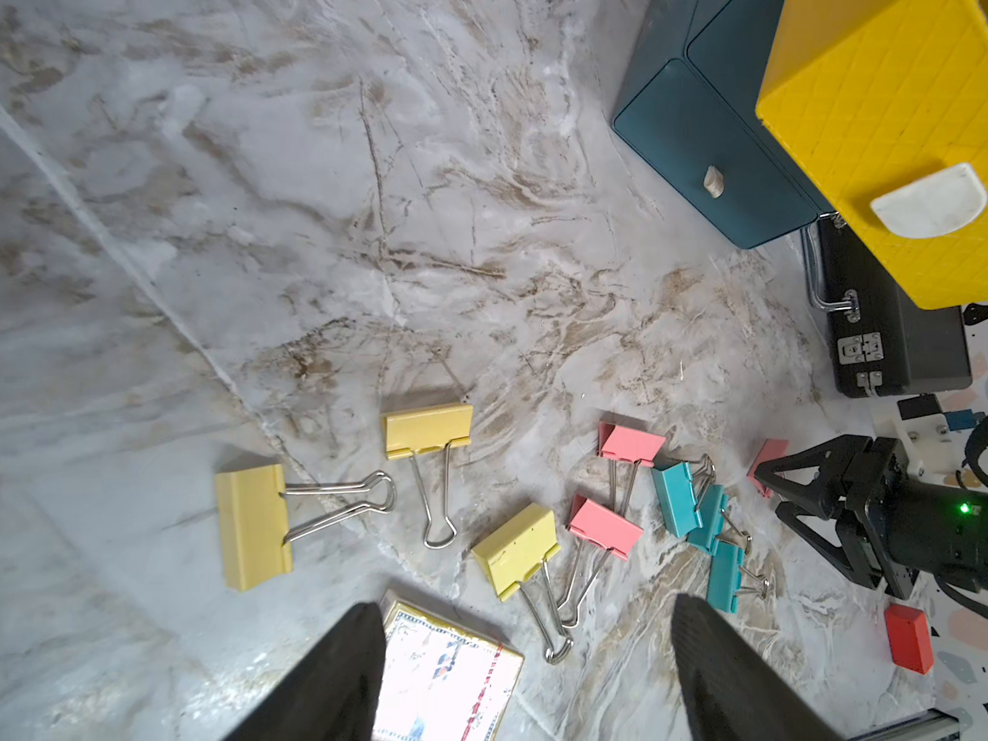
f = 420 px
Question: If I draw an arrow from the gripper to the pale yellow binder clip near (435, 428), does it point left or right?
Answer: left

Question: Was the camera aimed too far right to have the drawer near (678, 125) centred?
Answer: no

